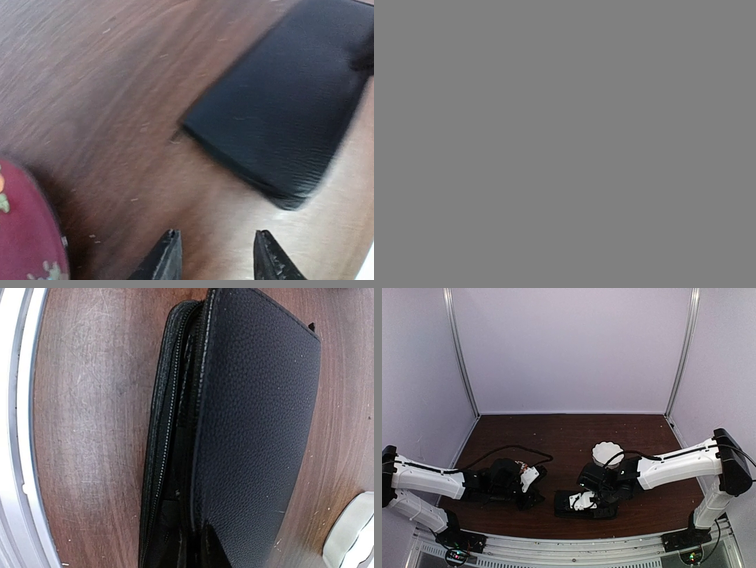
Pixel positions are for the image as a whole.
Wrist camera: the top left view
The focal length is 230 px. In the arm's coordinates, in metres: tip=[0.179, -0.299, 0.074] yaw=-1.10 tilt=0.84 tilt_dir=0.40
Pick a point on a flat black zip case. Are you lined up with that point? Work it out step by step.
Flat black zip case: pixel (286, 107)
Where the gripper would land if lowered straight down: (210, 231)
Offset right in the image ≈ 0.052 m
Offset up in the image ≈ 0.085 m
Image right, in the arm's axes = (cos(yaw), sin(yaw)) = (cos(-1.10), sin(-1.10)) = (0.454, -0.891)
Image up, in the arm's axes = (-sin(yaw), cos(yaw)) = (0.891, 0.454)
Move = offset right * image right + offset up * image up = 0.052 * (0.454, -0.891) + 0.085 * (0.891, 0.454) = (0.099, -0.008) m
Target = tip + move = (0.179, -0.299) + (0.099, -0.008) = (0.278, -0.307) m
Distance to move = sqrt(0.099^2 + (-0.008)^2) = 0.099 m
Lined up (within 0.02 m)? 0.099 >= 0.02, so no
